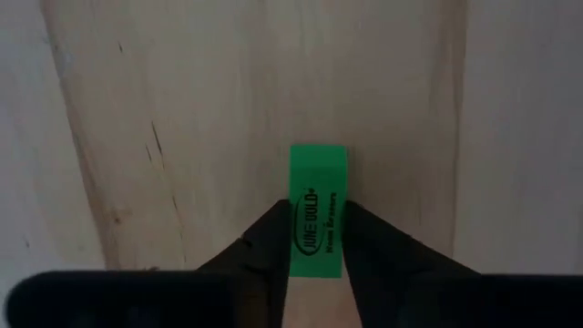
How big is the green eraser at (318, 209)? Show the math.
True size ≈ 4.4 cm
Endpoints: (318, 144), (318, 277)
Apparent size = 277 - 144 = 133 px
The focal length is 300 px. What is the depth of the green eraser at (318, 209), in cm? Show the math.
Depth = focal length * true size / apparent size = 300 * 4.4 / 133 = 9.9 cm
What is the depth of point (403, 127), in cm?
9.9
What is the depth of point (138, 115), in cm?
10.2
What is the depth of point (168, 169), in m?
0.106
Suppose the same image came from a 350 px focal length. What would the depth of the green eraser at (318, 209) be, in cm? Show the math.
Depth = focal length * true size / apparent size = 350 * 4.4 / 133 = 11.6 cm
